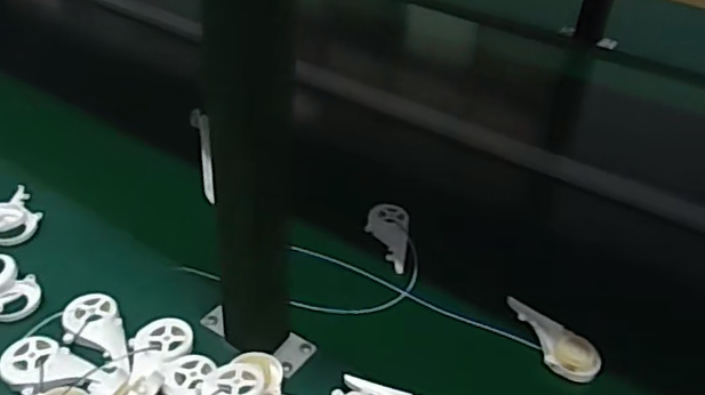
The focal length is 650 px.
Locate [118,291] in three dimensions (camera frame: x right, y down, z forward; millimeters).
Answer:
(-212, 85, 589)

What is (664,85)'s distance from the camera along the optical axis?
1790mm

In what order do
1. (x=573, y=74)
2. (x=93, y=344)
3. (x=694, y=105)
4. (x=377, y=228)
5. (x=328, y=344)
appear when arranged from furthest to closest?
(x=694, y=105), (x=573, y=74), (x=328, y=344), (x=377, y=228), (x=93, y=344)

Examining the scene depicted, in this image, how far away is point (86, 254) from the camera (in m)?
0.629

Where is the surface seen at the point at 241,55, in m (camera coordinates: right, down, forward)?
(-0.069, -0.088, 0.403)

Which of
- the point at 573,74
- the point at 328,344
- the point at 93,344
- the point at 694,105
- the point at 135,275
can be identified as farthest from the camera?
the point at 694,105

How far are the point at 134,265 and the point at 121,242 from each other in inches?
1.64

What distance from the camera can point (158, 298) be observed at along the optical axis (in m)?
0.583

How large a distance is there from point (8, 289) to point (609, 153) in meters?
1.788

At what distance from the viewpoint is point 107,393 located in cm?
45.6

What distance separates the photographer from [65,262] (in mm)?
617

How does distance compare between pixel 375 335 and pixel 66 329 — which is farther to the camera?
pixel 375 335

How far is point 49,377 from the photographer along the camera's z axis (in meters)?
0.503

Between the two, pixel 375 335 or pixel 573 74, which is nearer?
pixel 375 335

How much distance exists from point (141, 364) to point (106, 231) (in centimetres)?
19.1

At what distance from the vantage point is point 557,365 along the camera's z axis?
0.564 m

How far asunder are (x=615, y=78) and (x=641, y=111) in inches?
5.54

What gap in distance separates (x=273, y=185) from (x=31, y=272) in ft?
0.958

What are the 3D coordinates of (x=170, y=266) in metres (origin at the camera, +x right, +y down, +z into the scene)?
(-0.173, 0.066, 0.620)

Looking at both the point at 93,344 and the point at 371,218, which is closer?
the point at 93,344

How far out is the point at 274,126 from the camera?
43.1 cm

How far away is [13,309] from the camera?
56.5 cm

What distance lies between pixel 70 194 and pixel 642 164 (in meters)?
1.744
